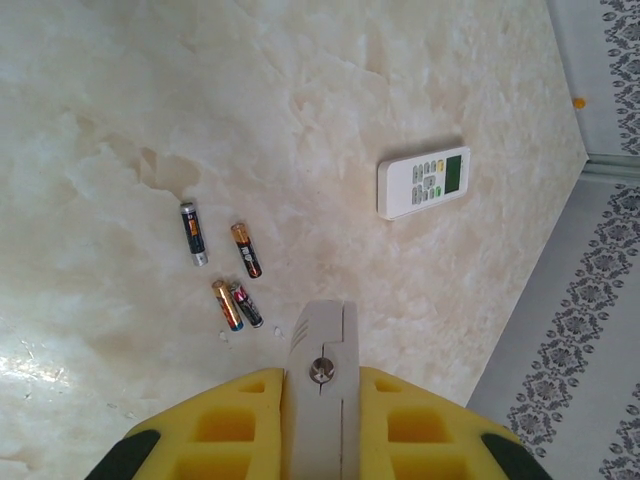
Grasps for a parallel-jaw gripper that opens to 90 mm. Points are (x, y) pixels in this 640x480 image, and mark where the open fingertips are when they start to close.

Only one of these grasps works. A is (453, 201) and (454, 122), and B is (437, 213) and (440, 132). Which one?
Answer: B

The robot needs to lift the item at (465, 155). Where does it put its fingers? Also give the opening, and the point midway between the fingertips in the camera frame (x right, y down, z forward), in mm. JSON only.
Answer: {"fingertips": [[420, 215], [423, 140]], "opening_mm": 77, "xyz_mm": [110, -65, 398]}

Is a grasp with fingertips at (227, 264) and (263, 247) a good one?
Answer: Yes

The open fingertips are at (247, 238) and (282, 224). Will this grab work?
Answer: No

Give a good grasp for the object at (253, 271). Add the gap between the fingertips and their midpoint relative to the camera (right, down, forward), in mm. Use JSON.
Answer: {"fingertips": [[226, 260], [262, 240]], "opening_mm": 32, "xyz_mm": [-51, 5, 291]}

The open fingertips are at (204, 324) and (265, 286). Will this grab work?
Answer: Yes

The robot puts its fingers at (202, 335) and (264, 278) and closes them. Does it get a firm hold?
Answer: Yes

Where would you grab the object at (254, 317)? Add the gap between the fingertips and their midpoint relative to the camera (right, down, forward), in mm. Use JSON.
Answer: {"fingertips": [[209, 323], [259, 288]], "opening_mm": 46, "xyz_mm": [-59, 47, 298]}

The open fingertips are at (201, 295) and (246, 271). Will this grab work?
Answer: No

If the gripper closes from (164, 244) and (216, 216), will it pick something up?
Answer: Yes

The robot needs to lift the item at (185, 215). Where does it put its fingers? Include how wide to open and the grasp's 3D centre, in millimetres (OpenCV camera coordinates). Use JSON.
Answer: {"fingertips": [[165, 245], [216, 222]], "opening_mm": 37, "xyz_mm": [-81, -6, 263]}

